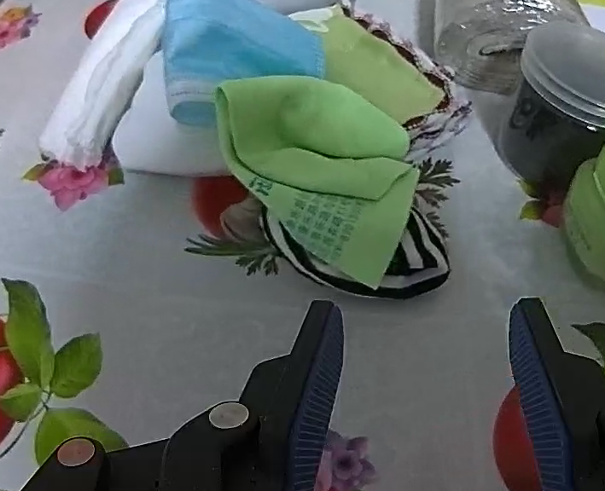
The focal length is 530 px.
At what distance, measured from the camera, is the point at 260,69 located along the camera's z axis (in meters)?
0.21

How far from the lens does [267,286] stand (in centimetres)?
20.8

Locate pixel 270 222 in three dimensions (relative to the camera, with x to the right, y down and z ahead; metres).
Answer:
(-0.013, -0.009, 0.207)

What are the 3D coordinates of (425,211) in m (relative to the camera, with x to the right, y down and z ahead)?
(0.054, -0.015, 0.228)

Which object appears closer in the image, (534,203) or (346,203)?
(346,203)

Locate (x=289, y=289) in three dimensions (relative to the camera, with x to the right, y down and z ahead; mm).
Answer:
(-5, 17, 207)

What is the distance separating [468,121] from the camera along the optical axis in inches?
10.21

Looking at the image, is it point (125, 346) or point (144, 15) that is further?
point (144, 15)

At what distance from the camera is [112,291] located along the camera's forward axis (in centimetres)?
20.6

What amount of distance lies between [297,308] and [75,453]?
13.0cm

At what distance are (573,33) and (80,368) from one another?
262mm

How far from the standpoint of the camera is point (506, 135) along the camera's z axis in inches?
9.52

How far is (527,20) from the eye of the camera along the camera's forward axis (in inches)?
9.04

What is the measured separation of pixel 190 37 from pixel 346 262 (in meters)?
0.10

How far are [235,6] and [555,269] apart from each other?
174 millimetres

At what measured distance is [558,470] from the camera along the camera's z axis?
72 millimetres

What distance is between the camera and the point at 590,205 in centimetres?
18.4

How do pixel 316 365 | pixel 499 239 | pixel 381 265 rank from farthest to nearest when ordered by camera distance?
pixel 499 239, pixel 381 265, pixel 316 365

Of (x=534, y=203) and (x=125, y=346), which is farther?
(x=534, y=203)

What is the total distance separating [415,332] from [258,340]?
0.06 m

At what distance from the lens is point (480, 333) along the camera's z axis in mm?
193

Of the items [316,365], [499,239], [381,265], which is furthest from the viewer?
[499,239]
